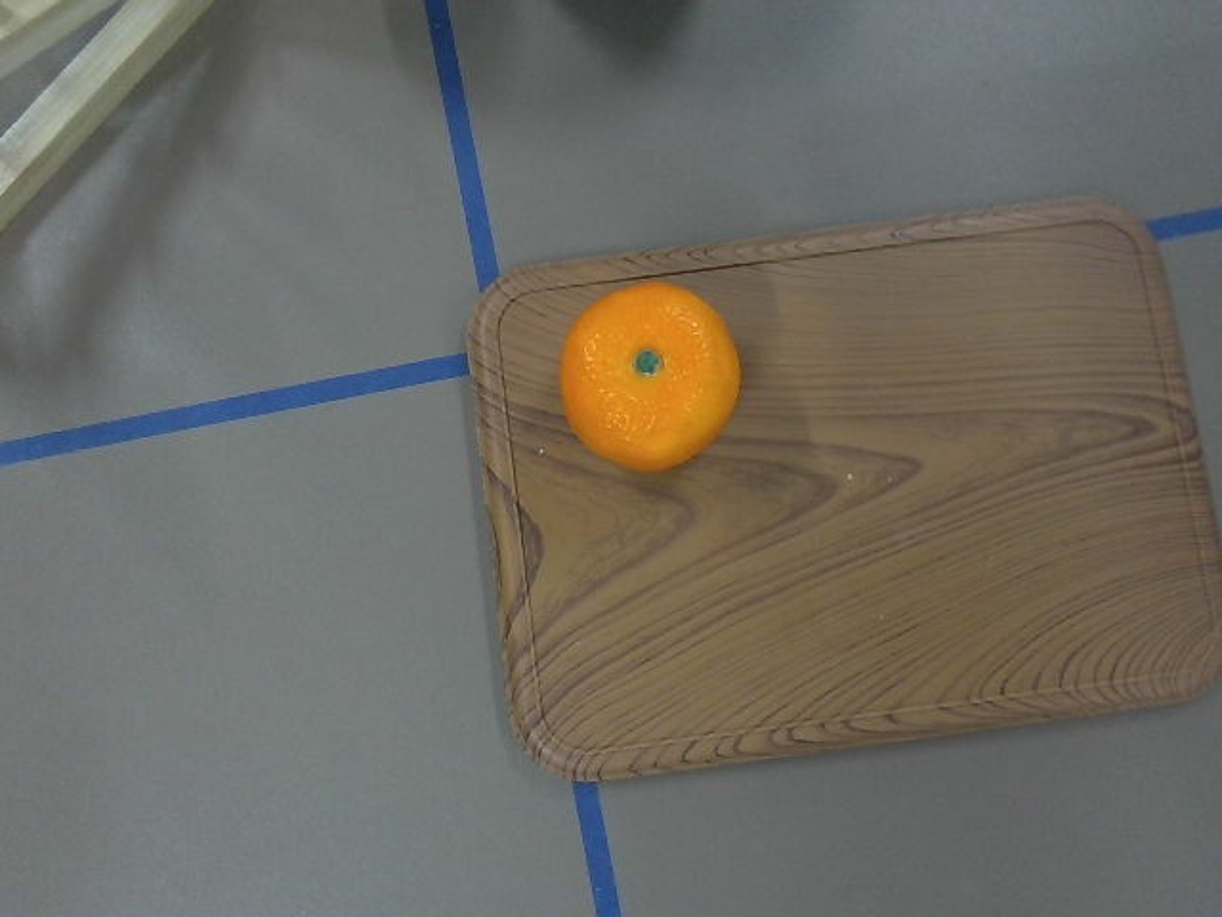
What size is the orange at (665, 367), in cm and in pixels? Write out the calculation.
True size: about 7.0 cm
Edge pixels: (567, 417), (731, 335)
Size in the image = sqrt((731 - 567)^2 + (417 - 335)^2) = 183 px
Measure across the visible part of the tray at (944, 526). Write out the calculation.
True size: about 21.7 cm
Edge pixels: (813, 234), (878, 740)
Size in the image = sqrt((878 - 813)^2 + (740 - 234)^2) = 510 px
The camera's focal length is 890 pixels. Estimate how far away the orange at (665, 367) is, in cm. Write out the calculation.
Depth = focal length * true size / size in the image = 890 * 7.0 / 183 = 34.0 cm
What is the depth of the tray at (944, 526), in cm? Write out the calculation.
Depth = focal length * true size / size in the image = 890 * 21.7 / 510 = 37.9 cm
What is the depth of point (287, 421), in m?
0.385
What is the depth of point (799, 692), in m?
0.367
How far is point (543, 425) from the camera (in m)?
0.379
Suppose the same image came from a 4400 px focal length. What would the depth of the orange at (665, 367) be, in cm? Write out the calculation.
Depth = focal length * true size / size in the image = 4400 * 7.0 / 183 = 168.3 cm
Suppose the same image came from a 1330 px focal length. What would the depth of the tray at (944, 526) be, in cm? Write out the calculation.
Depth = focal length * true size / size in the image = 1330 * 21.7 / 510 = 56.6 cm
